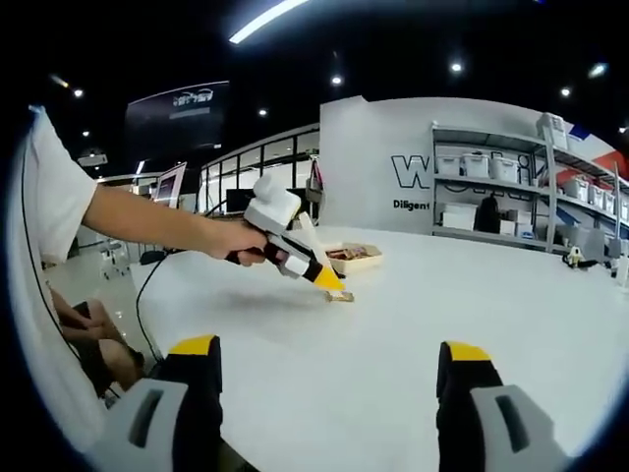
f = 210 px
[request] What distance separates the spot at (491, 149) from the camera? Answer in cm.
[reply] 174.3
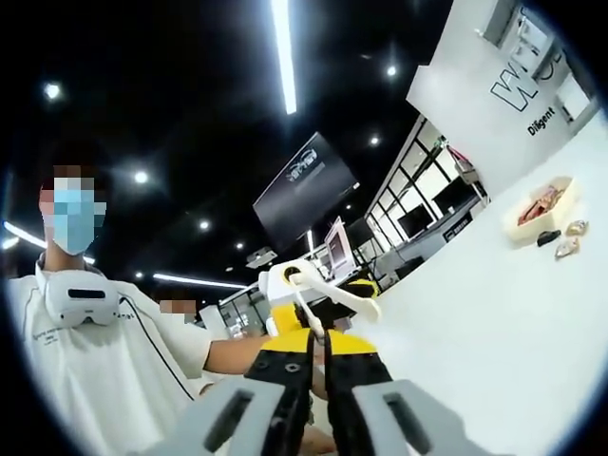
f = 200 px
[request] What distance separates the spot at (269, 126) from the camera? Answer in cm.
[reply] 221.3
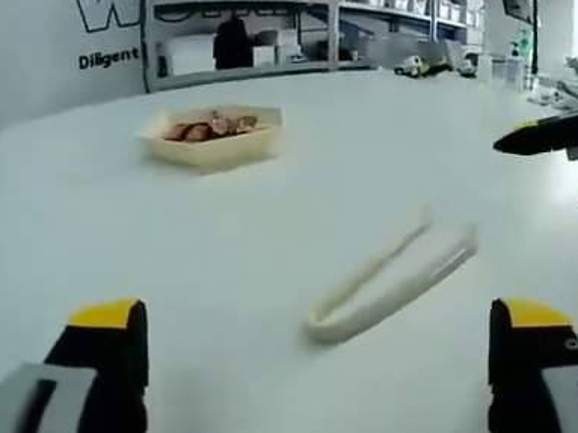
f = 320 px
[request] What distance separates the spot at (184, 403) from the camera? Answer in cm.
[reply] 12.2
